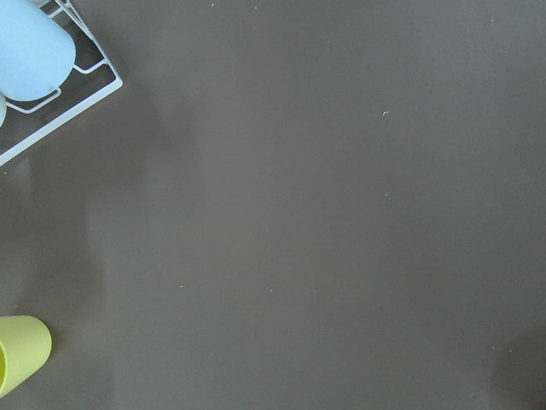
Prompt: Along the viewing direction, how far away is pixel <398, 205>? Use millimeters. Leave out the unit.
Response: 384

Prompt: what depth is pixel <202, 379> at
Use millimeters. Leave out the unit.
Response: 376

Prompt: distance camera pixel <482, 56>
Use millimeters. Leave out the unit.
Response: 394

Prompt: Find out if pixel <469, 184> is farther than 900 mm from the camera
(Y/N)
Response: N.

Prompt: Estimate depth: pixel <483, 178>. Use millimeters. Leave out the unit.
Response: 385

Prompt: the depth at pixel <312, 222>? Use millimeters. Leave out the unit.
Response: 385

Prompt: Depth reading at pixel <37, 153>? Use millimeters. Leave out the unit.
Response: 397

